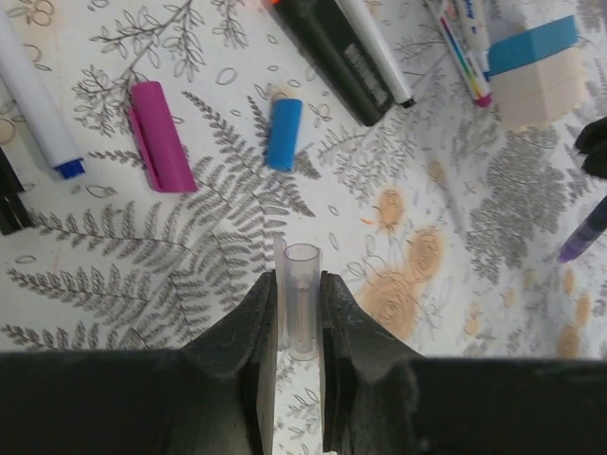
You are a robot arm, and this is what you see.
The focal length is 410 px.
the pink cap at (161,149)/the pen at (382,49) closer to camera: The pink cap.
